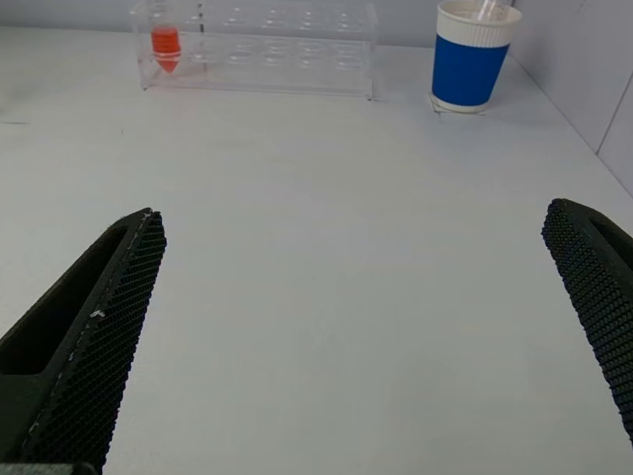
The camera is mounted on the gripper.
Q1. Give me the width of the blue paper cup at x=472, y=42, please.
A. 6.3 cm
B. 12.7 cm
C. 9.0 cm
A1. A.

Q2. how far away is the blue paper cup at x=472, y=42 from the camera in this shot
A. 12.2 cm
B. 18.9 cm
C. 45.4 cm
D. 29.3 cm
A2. C.

